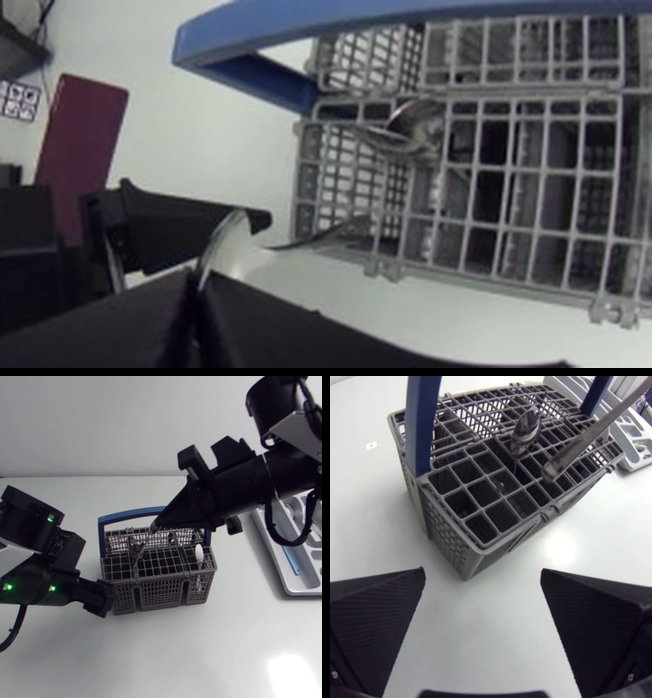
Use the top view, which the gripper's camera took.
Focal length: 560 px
Between the point at (369, 127) and the point at (544, 125), the one more in the foreground is the point at (544, 125).
Between the point at (576, 65) and the point at (52, 18), the one lying at greater depth is the point at (52, 18).
The actual distance between the point at (52, 18) and the point at (95, 246) is close to 78.5 cm.
The point at (469, 119) appears at a camera distance of 22.1 cm.
Comparing the point at (95, 246) and the point at (36, 77), the more distant object is the point at (36, 77).
Taking depth into account, the point at (576, 65) and the point at (369, 127) are 9.4 cm apart.
